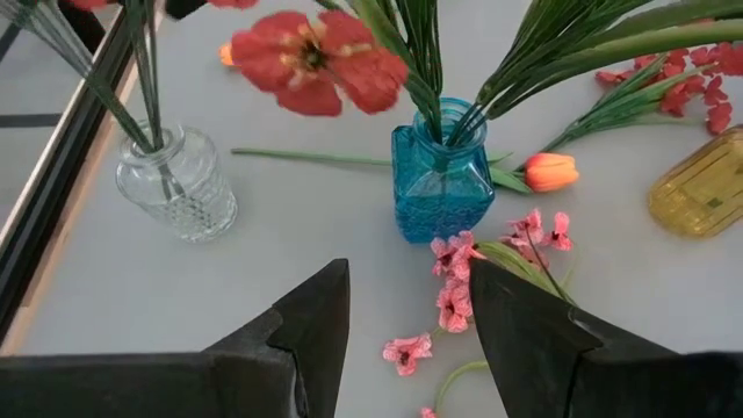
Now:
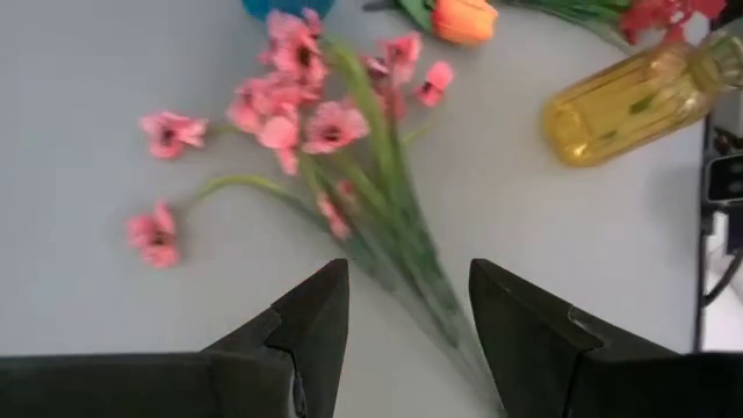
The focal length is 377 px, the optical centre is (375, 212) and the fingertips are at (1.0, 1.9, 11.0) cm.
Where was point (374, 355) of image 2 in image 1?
out of view
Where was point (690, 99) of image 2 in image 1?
out of view
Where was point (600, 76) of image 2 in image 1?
[694, 159]
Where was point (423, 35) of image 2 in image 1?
[535, 203]
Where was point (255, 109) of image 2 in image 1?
[460, 314]
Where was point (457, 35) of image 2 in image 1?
[553, 186]
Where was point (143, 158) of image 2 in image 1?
[391, 381]
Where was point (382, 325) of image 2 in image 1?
out of view
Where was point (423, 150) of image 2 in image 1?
[578, 284]
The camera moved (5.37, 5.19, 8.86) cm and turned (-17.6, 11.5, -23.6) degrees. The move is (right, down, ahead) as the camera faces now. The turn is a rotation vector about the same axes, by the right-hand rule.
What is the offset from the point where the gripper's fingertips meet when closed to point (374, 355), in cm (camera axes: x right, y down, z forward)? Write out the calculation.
Same point in image 1: out of view, so can't triangulate
Estimated depth ≈ 23.1 cm
Right of the camera = (x − centre x) × depth / focal length = (374 − 375) × 23.1 / 377 = -0.1 cm
Down from the camera = (y − centre y) × depth / focal length = (355 − 212) × 23.1 / 377 = 8.8 cm
Offset = (right, down, depth) − fingertips = (-0.1, 8.8, 23.1) − (1.0, 1.9, 11.0) = (-1.1, 6.9, 12.1) cm
Between the fingers? no
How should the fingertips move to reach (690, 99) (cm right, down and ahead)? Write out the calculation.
Same point in image 1: out of view, so can't triangulate
Estimated depth ≈ 22.0 cm
Right of the camera ≈ 18.6 cm
Down from the camera ≈ -6.7 cm
Offset = (right, down, depth) − fingertips = (18.6, -6.7, 22.0) − (1.0, 1.9, 11.0) = (17.6, -8.6, 11.0) cm
Between the fingers? no
